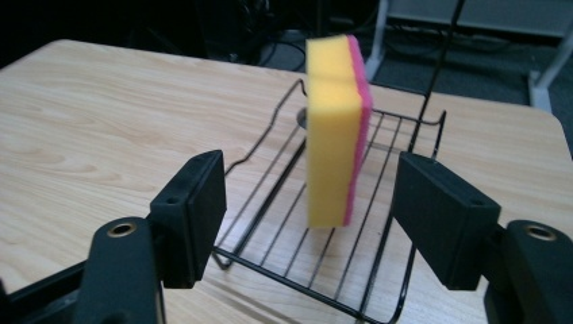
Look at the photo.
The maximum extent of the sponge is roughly 12cm.
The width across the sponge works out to 3cm.
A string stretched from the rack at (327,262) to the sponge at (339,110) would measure 14cm.
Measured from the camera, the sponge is 14cm away.
